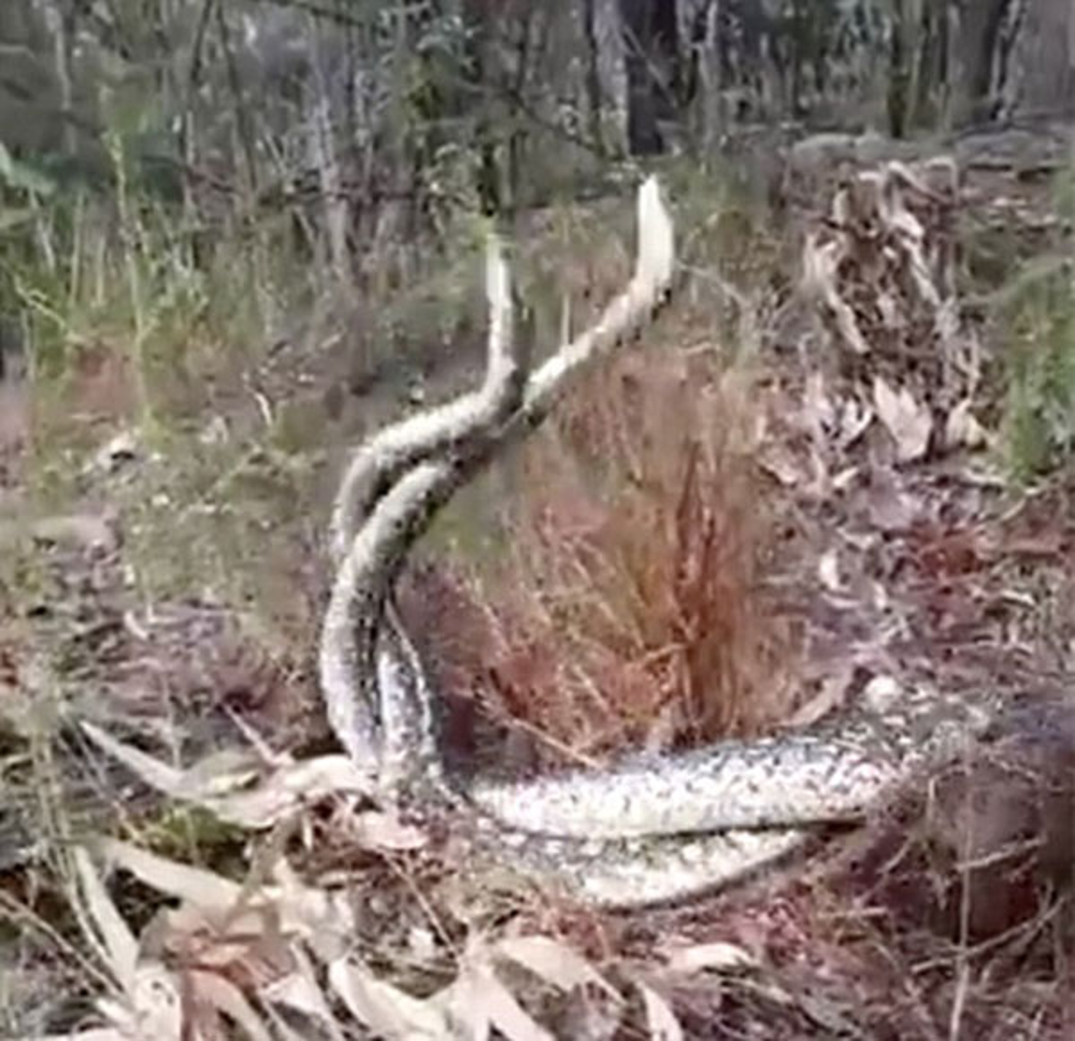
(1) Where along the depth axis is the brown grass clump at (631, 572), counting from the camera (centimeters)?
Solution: It's roughly 336.1 centimeters from the lens.
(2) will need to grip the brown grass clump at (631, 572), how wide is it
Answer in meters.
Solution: Somewhere near 0.281 meters.
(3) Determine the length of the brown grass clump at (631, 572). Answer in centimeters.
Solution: It measures roughly 40.6 centimeters.
